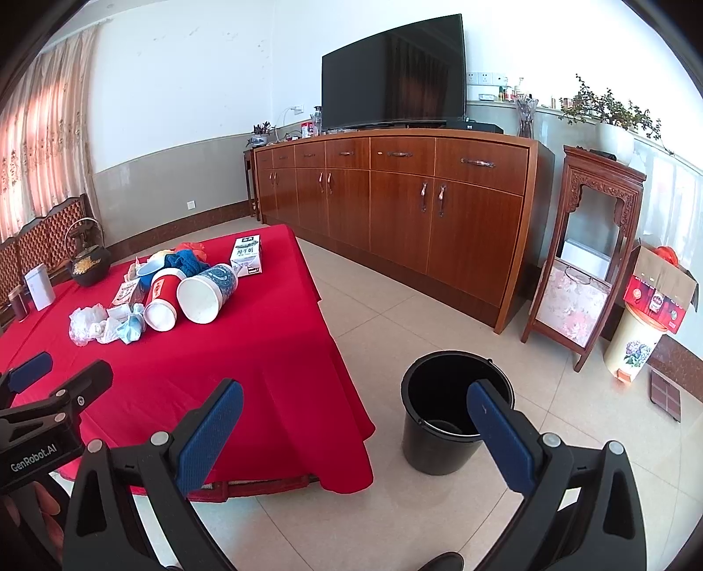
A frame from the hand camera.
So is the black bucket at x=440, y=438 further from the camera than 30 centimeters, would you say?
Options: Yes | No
Yes
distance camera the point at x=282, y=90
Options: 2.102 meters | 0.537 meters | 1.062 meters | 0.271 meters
2.102 meters
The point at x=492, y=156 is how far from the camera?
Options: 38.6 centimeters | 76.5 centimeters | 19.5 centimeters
76.5 centimeters
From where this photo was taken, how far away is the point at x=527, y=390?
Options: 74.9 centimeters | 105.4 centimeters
74.9 centimeters
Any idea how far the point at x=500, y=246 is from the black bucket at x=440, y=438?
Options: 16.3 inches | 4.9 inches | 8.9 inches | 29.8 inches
29.8 inches
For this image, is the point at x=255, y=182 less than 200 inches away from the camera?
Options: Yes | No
Yes
